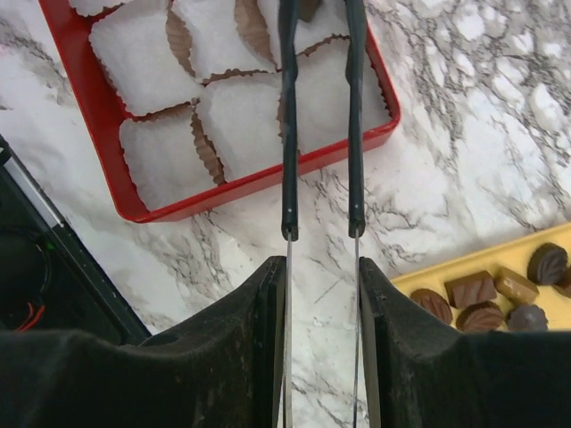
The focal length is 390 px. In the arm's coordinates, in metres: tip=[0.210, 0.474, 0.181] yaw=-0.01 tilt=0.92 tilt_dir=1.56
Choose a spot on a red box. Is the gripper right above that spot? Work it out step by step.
Red box: pixel (104, 115)
Spot straight below the gripper: (331, 249)
Offset right in the picture ~ -0.162 m
Offset up in the picture ~ 0.098 m
Picture right, in the arm's axes = (cos(yaw), sin(yaw)) = (cos(-0.01), sin(-0.01)) = (1.000, -0.010)
Picture up, in the arm's axes = (-sin(yaw), cos(yaw)) = (0.010, 1.000)
Move = offset right * picture right + offset up * picture up = -0.162 * (1.000, -0.010) + 0.098 * (0.010, 1.000) = (-0.161, 0.100) m
Goal = tip + move = (0.210, 0.474) + (-0.161, 0.100) = (0.049, 0.574) m
Distance to move = sqrt((-0.161)**2 + 0.100**2) = 0.190 m
Lined up (within 0.02 m)? 0.190 >= 0.02, so no
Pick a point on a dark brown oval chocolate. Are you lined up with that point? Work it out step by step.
Dark brown oval chocolate: pixel (427, 296)
Spot straight below the gripper: (331, 249)
Offset right in the picture ~ 0.074 m
Offset up in the picture ~ -0.035 m
Picture right, in the arm's axes = (cos(yaw), sin(yaw)) = (cos(-0.01), sin(-0.01)) = (1.000, -0.010)
Picture up, in the arm's axes = (-sin(yaw), cos(yaw)) = (0.010, 1.000)
Move = offset right * picture right + offset up * picture up = 0.074 * (1.000, -0.010) + (-0.035) * (0.010, 1.000) = (0.074, -0.036) m
Goal = tip + move = (0.210, 0.474) + (0.074, -0.036) = (0.284, 0.438) m
Distance to move = sqrt(0.074**2 + (-0.036)**2) = 0.082 m
Lined up (within 0.02 m)? 0.082 >= 0.02, so no
